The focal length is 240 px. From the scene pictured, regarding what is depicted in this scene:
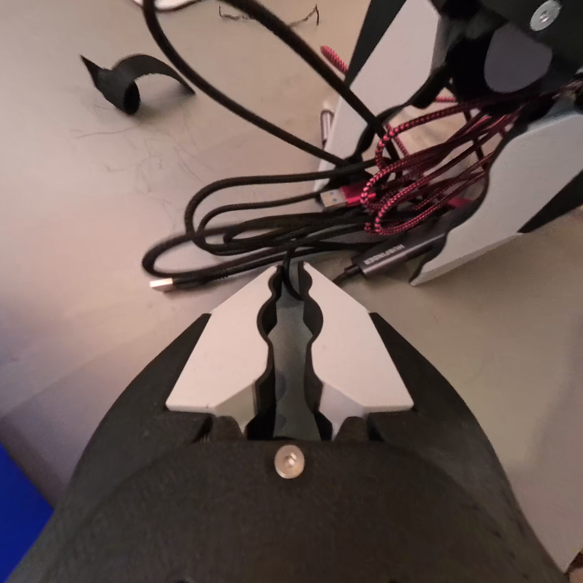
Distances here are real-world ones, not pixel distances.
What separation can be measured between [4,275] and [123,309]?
3.00 inches

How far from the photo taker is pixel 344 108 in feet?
0.394

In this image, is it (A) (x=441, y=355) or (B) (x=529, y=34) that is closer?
(B) (x=529, y=34)

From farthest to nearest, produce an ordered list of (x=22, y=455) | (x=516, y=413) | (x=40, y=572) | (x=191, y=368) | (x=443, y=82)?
(x=516, y=413)
(x=22, y=455)
(x=443, y=82)
(x=191, y=368)
(x=40, y=572)

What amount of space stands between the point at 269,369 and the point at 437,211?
154 mm

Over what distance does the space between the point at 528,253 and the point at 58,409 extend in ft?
1.043

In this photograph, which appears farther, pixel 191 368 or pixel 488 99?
pixel 488 99

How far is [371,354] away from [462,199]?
0.154 metres

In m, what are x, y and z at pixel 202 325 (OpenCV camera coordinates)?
(-0.032, 0.012, 0.089)

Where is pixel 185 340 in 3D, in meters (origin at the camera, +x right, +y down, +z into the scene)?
(-0.036, 0.017, 0.083)

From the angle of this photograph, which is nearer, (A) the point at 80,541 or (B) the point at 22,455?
(A) the point at 80,541

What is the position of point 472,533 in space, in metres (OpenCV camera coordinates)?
(0.030, 0.040, 0.040)

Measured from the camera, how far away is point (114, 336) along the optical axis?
147mm

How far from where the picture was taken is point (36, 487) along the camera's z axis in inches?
4.97

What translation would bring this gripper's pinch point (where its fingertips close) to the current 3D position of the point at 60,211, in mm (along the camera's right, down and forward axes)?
(-154, -38, 11)

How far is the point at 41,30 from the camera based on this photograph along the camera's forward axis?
0.198 meters

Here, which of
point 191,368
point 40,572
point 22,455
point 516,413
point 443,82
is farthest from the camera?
point 516,413

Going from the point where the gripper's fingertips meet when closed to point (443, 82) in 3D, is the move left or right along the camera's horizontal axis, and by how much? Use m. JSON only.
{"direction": "right", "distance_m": 0.066}

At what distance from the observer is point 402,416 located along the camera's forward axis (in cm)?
6.1

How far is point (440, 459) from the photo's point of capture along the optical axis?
0.053 metres

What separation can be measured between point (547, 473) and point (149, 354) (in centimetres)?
24.4

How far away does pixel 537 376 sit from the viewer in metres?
0.156

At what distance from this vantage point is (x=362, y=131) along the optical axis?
0.121 metres

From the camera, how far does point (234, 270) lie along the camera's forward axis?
0.156m

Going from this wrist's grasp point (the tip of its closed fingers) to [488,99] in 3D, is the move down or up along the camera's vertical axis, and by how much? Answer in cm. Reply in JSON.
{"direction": "up", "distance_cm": 6.8}

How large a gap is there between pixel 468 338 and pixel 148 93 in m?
0.295

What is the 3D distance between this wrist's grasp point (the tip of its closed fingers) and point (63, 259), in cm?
14.6
